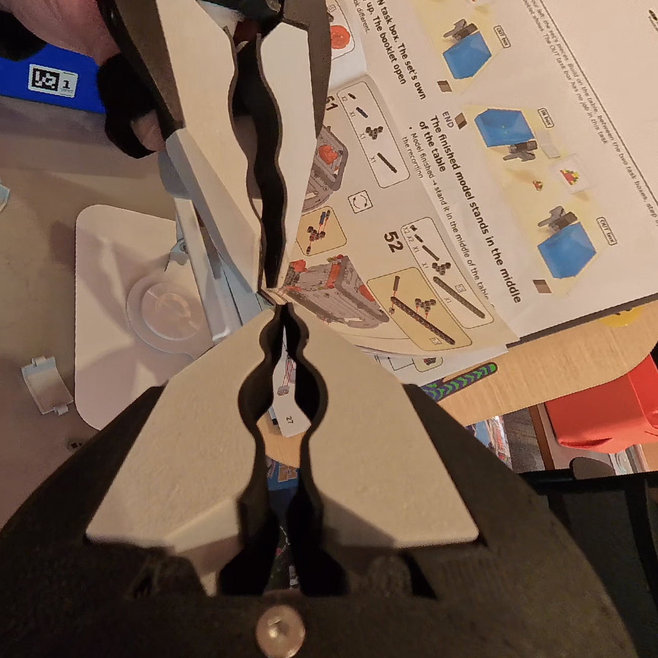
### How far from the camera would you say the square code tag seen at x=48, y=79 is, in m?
0.375 m

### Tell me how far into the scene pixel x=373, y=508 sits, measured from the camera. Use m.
0.068 m

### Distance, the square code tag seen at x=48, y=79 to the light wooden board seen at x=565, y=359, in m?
0.487 m

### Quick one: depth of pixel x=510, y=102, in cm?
25.6 cm

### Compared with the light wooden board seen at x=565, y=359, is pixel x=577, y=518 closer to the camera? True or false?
False

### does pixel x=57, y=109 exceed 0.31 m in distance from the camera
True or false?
True

